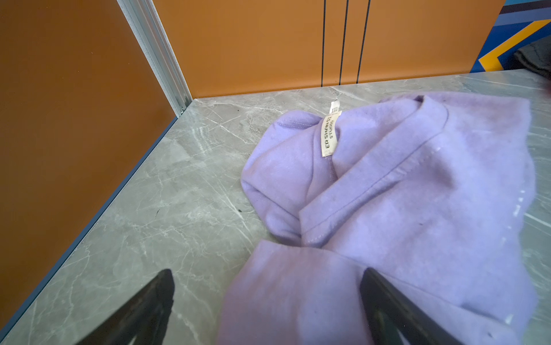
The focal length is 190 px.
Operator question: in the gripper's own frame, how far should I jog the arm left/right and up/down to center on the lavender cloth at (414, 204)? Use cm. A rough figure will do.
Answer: Go 7 cm right and 3 cm up.
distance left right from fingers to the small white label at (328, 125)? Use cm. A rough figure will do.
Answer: Just about 5 cm right.
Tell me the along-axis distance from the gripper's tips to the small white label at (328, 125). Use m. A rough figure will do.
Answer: Something like 0.10 m.
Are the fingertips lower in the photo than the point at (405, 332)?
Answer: No.
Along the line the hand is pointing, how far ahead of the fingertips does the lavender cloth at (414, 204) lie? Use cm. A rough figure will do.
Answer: Estimated 2 cm.
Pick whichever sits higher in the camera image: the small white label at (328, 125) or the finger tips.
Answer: In the camera image, the small white label at (328, 125) appears higher than the finger tips.
